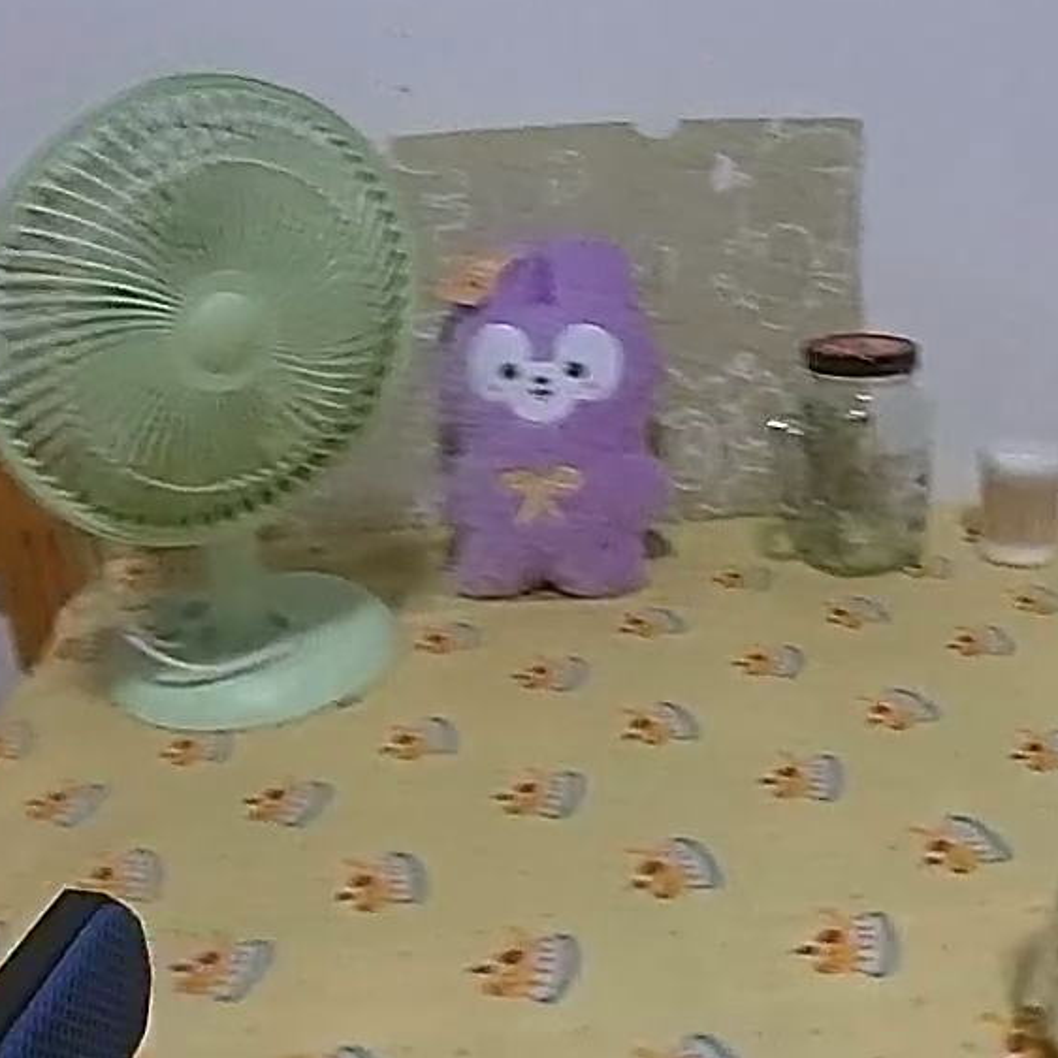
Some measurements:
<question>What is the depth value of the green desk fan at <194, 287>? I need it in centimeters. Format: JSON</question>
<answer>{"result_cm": 45.9}</answer>
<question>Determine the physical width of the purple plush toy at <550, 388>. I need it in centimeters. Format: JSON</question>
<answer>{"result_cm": 12.7}</answer>
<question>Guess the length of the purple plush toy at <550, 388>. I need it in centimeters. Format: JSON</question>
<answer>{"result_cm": 22.1}</answer>
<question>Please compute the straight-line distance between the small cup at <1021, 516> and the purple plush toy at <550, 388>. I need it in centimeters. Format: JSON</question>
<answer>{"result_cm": 30.6}</answer>
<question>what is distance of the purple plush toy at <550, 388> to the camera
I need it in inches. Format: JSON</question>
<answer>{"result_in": 26.8}</answer>
